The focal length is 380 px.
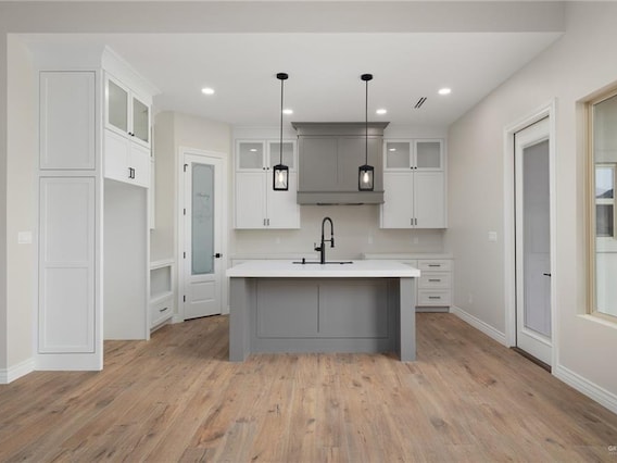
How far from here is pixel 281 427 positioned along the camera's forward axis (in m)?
2.32

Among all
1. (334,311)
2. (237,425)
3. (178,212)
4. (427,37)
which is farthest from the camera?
(178,212)

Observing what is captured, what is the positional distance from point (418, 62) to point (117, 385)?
379 cm

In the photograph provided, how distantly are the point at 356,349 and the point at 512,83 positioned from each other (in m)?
3.07

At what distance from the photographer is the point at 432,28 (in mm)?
3008

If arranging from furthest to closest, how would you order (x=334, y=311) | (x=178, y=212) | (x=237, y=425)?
(x=178, y=212), (x=334, y=311), (x=237, y=425)

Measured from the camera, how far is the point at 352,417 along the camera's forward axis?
242cm

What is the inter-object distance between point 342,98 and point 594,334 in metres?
3.40

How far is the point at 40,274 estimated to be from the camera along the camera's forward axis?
3.34m

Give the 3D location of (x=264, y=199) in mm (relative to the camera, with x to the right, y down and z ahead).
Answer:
(-661, -485, 5806)

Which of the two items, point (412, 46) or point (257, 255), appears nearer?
point (412, 46)

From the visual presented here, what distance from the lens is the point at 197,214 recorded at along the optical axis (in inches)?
210

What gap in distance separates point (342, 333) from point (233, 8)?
3008mm

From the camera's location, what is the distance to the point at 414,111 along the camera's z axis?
5.02 m

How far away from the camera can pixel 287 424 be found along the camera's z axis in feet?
7.74

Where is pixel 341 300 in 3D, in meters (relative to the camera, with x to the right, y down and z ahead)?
(0.33, 0.67, 3.71)

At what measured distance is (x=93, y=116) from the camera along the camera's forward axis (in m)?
3.36

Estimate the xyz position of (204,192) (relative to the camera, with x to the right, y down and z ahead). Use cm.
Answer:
(-146, -54, 543)

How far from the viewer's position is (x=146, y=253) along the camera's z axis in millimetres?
4222

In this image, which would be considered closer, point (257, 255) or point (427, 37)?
point (427, 37)

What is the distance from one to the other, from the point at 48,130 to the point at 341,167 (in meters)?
3.49

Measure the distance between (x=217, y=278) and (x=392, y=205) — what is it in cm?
282

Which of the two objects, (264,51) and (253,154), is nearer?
(264,51)
